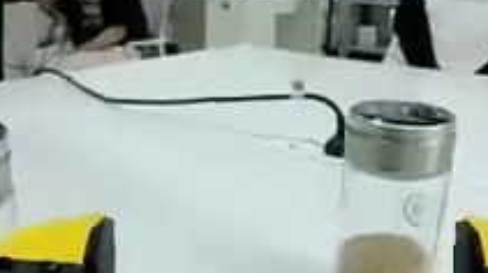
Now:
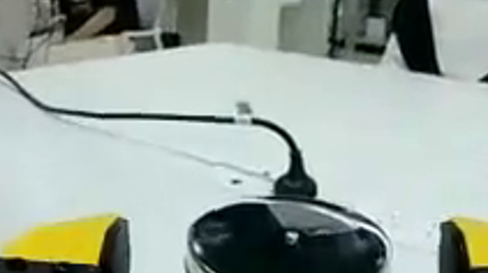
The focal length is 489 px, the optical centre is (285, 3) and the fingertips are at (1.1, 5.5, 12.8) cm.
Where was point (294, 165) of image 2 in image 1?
[340, 128]
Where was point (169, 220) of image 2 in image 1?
[236, 186]
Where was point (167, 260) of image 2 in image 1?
[235, 221]
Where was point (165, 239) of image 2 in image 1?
[232, 203]
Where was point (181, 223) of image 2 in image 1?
[248, 186]
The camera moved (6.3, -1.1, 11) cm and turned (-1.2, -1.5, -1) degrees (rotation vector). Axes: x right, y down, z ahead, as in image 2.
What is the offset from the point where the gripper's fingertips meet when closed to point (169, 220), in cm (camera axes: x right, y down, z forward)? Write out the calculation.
In image 1: (236, 186)
Lens distortion: too large to triangulate
Depth by eye ≈ 33.2 cm
Right of the camera ≈ -8.6 cm
Down from the camera ≈ 16.2 cm
From the fingertips = (right, down, depth) - fingertips = (-8.6, 16.2, 33.2) - (1.1, 5.5, 12.8) = (-9.7, 10.7, 20.4) cm
Is that point where the fingertips would close? no
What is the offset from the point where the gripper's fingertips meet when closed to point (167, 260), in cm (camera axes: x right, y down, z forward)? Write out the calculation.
In image 1: (235, 221)
Lens distortion: too large to triangulate
Depth by eye ≈ 27.9 cm
Right of the camera ≈ -7.6 cm
Down from the camera ≈ 16.6 cm
From the fingertips = (right, down, depth) - fingertips = (-7.6, 16.6, 27.9) - (1.1, 5.5, 12.8) = (-8.7, 11.1, 15.1) cm
Is that point where the fingertips would close? no
